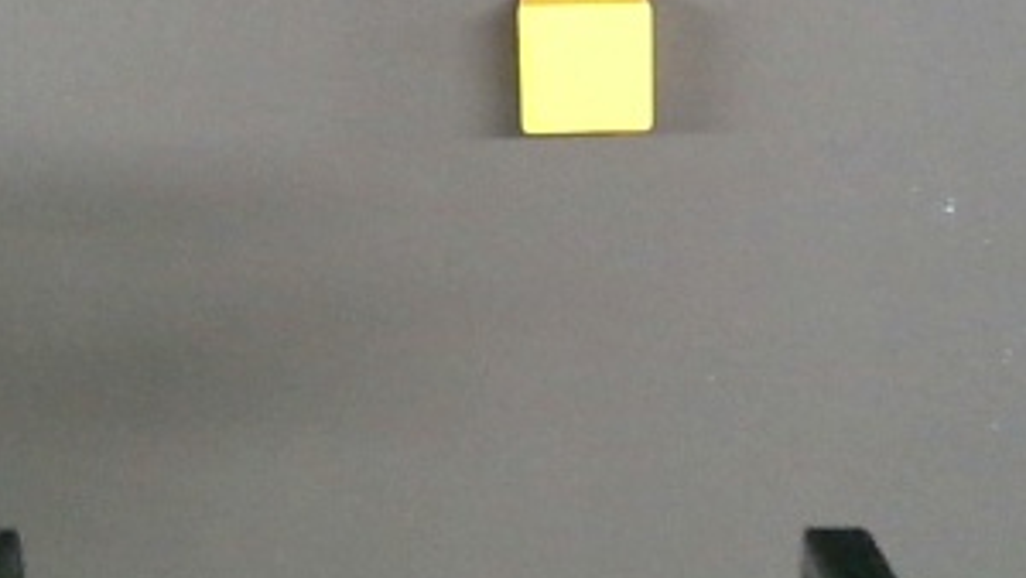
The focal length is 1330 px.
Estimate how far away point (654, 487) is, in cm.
59.7
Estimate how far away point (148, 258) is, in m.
0.584
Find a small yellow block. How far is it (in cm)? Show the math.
Location: (583, 32)
Edge pixels: (522, 61), (652, 56)
Span in pixels = √((652 − 522)² + (61 − 56)²) = 130 px
Physical span ≈ 4.9 cm
Distance from the camera = focal length × physical span / span in pixels = 1330 × 4.9 / 130 = 50.1 cm
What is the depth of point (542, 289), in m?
0.578
